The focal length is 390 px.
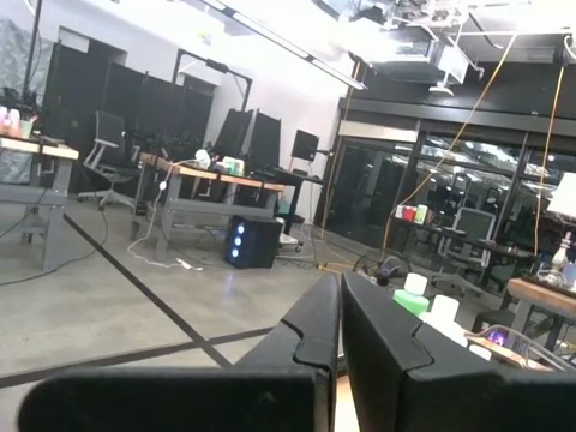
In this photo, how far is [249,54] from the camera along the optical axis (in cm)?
490.1

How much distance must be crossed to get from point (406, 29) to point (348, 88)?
63.12 inches

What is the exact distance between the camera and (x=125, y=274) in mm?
2979

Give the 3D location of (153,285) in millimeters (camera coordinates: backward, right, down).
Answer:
(-2887, -981, 505)

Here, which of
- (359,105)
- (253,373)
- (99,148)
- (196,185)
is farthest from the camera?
(359,105)

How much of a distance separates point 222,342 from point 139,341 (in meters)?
0.459

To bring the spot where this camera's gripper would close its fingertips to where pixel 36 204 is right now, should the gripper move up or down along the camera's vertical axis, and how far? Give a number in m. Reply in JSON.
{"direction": "up", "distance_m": 0.094}

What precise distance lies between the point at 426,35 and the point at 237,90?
229.1 cm

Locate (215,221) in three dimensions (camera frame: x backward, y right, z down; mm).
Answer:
(-3845, -702, 54)

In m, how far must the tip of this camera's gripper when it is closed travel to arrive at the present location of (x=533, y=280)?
2.113

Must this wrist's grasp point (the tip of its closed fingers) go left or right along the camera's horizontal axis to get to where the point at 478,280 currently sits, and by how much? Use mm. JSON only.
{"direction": "right", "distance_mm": 2185}

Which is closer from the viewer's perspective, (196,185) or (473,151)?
(196,185)

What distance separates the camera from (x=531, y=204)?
411.0cm

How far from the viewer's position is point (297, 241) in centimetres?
463.9

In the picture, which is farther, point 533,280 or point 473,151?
point 473,151

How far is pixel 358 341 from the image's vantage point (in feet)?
0.270

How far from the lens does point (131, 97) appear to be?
4.328 m

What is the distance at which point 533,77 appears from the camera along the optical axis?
414.5 centimetres

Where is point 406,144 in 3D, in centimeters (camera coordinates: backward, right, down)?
(-506.0, 156.9, -94.4)

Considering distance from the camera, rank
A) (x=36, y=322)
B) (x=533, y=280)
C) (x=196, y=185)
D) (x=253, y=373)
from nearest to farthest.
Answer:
(x=253, y=373), (x=533, y=280), (x=36, y=322), (x=196, y=185)

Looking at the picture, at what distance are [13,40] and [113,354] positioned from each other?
3.258 metres

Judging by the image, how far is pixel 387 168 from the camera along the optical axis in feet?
17.035

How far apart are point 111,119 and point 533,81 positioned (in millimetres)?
4589

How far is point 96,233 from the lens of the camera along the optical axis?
3.768m

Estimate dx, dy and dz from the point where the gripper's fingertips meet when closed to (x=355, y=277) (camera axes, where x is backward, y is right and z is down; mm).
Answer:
(10, 1, -4)

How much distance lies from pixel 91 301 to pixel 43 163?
103.1 cm

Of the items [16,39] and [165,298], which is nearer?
[165,298]
